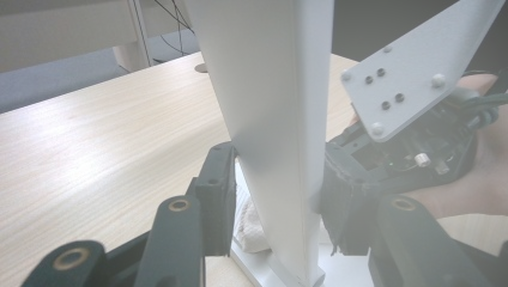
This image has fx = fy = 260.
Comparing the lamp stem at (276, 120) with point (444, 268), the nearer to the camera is point (444, 268).
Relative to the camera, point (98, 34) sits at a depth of 56.1 in.
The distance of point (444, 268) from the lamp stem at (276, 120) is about 1.9 in.
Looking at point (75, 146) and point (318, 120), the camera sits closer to point (318, 120).
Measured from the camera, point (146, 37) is 63.0 in away.
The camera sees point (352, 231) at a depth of 3.0 in.
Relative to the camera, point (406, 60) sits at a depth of 5.2 in.
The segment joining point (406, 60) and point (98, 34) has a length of 66.8 in.
